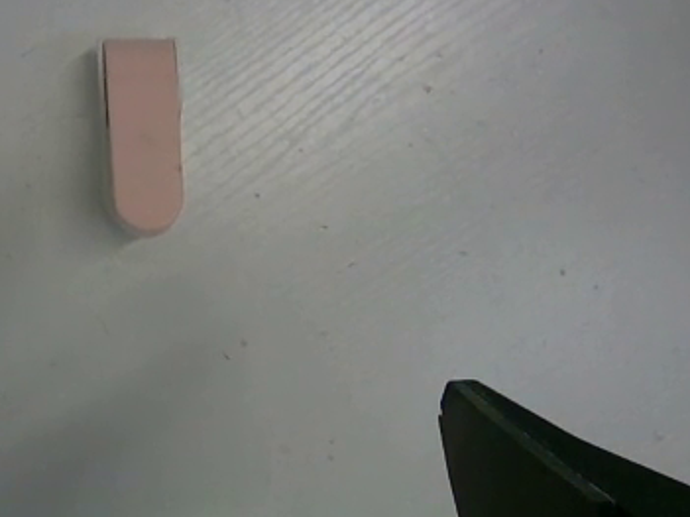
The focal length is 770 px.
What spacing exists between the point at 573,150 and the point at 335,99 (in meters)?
0.098

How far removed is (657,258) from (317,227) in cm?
14.4

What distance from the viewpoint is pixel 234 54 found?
273mm

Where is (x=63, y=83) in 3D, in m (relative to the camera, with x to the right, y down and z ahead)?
(-0.096, -0.060, 0.257)

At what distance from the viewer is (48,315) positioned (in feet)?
0.856

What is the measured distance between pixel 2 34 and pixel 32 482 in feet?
0.518

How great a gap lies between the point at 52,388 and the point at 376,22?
0.580ft

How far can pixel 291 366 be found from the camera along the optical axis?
0.289 m

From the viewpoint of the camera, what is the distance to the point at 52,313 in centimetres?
26.1

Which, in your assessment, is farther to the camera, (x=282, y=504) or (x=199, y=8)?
(x=282, y=504)

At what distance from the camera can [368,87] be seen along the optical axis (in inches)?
11.37

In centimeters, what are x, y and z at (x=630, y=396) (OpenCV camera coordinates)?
(11.8, 5.8, 33.4)

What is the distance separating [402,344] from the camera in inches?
11.88

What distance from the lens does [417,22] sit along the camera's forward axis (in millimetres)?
292

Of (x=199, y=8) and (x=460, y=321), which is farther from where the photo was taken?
(x=460, y=321)

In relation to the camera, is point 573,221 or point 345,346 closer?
point 345,346

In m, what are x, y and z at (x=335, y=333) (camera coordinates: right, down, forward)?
(-0.004, 0.028, 0.293)

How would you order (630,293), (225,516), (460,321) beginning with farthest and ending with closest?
(630,293) → (460,321) → (225,516)

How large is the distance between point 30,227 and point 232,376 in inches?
3.58

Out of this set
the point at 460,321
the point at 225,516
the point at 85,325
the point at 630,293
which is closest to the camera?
the point at 85,325

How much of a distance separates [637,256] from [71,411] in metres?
0.232

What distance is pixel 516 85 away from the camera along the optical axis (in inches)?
12.04

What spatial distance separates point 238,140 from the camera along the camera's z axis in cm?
27.6
